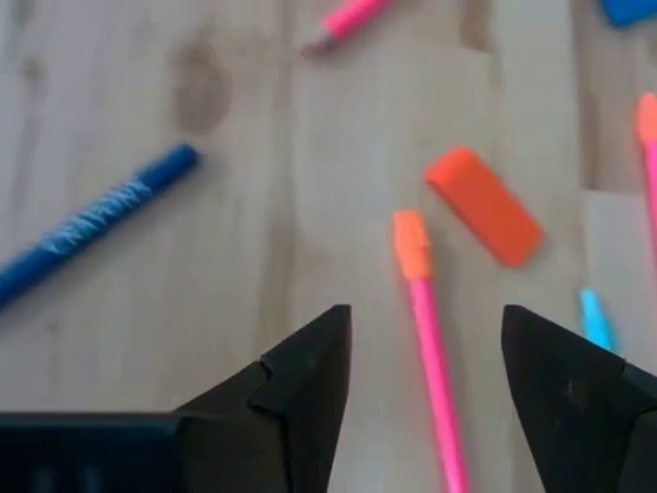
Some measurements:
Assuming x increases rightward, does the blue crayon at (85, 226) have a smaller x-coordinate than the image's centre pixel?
yes
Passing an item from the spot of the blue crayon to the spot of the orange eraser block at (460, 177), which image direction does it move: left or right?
right
